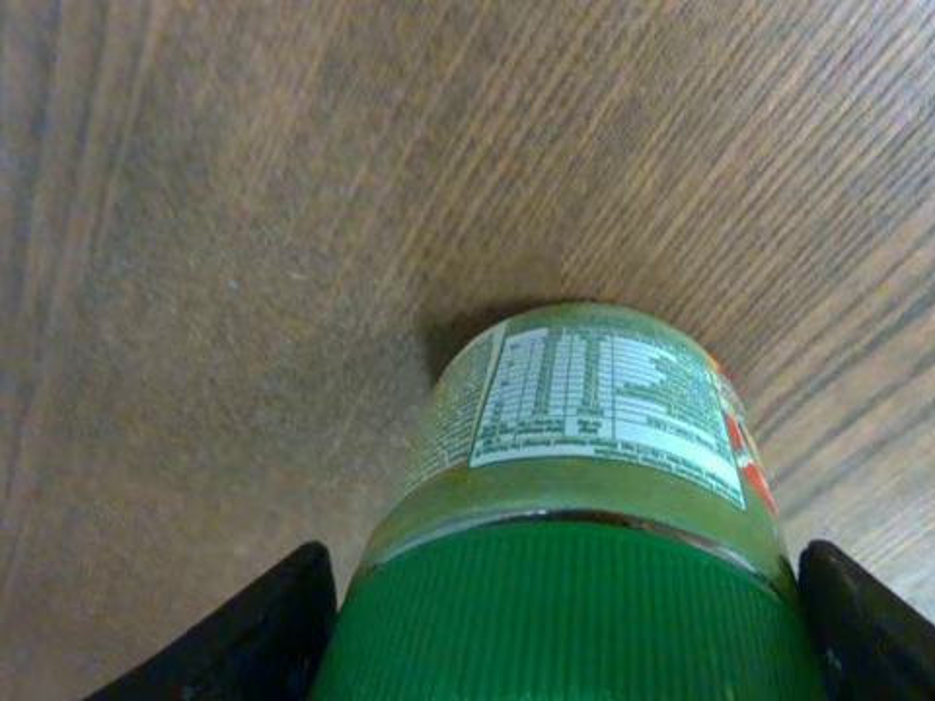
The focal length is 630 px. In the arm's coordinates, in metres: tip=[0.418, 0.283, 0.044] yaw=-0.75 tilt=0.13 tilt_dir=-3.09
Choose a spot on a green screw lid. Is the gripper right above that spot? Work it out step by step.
Green screw lid: at (561, 614)
Going straight down, the gripper lands at: (576, 399)
Offset right in the picture ~ 0.003 m
Offset up in the picture ~ 0.022 m (as if seen from straight overhead; perspective puts the point's pixel below the landing spot)
Picture right, in the arm's axes = (cos(yaw), sin(yaw)) = (cos(-0.75), sin(-0.75)) = (0.732, -0.682)
Picture up, in the arm's axes = (-sin(yaw), cos(yaw)) = (0.682, 0.732)
Move = offset right * picture right + offset up * picture up = 0.003 * (0.732, -0.682) + 0.022 * (0.682, 0.732) = (0.017, 0.014) m
Target = tip + move = (0.418, 0.283) + (0.017, 0.014) = (0.435, 0.297) m
Distance to move = sqrt(0.017**2 + 0.014**2) = 0.022 m
Lined up (within 0.02 m)? 0.022 >= 0.02, so no
